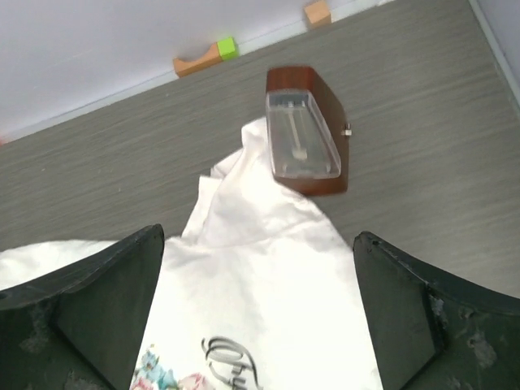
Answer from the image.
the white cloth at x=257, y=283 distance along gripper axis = 11.9cm
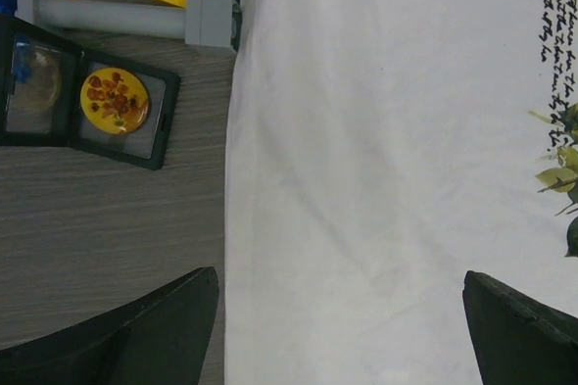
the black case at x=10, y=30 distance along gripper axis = 14.0cm
